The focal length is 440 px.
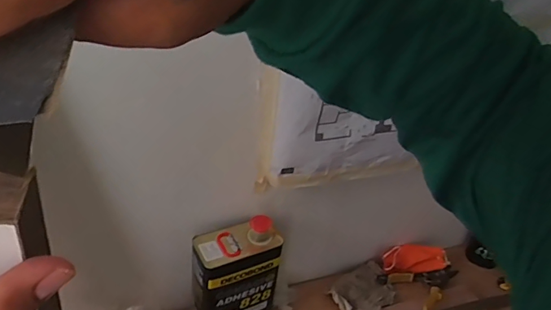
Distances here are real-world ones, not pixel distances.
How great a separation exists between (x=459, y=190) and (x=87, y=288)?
767 millimetres

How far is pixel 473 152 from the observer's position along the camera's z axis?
1.008ft

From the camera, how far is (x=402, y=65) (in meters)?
0.258

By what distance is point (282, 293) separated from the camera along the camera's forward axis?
1018mm

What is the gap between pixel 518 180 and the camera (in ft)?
0.974

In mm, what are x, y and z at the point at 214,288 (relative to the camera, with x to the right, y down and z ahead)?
(-113, 248, 827)

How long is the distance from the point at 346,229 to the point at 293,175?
29.5cm

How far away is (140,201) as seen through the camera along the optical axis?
0.855 meters

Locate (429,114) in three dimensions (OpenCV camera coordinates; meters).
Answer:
(0.103, -0.027, 0.296)

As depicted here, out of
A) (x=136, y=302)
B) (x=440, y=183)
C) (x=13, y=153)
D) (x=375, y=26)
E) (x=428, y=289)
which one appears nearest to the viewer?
(x=13, y=153)

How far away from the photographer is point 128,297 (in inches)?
35.23

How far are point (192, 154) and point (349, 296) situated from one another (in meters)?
0.518

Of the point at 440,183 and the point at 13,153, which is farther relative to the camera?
the point at 440,183

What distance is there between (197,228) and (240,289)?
5.93 inches

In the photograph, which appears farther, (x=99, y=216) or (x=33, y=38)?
(x=99, y=216)

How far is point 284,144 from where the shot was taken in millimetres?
803

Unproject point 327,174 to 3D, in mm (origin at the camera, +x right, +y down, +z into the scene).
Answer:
(103, 38, 872)

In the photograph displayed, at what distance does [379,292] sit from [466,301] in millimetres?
212

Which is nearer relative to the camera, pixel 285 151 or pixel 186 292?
pixel 285 151

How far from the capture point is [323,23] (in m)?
0.214

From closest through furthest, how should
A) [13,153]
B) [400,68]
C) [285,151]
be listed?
[13,153] < [400,68] < [285,151]

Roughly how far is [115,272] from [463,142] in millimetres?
763

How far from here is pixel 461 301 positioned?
107.1 cm
